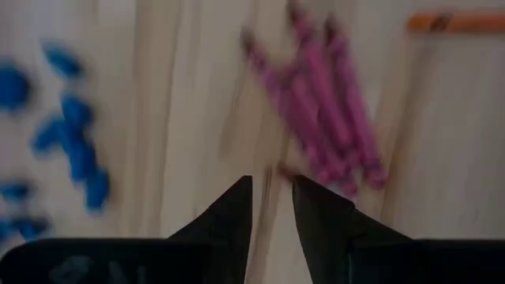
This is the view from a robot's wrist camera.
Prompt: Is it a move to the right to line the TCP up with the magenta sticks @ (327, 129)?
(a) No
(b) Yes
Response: b

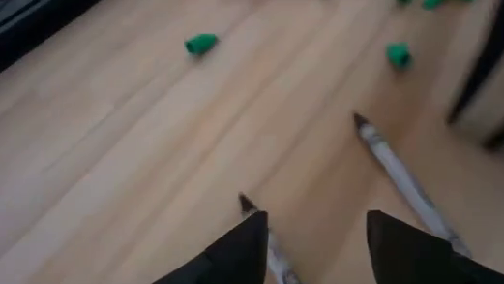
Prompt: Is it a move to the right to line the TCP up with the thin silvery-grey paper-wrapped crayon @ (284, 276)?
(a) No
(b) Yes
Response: a

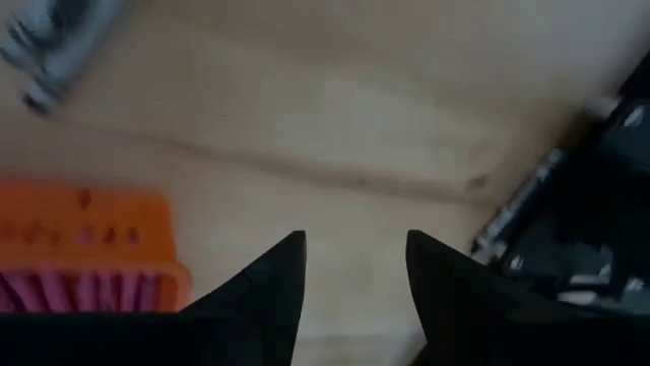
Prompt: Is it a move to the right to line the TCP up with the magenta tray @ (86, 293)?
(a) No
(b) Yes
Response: a

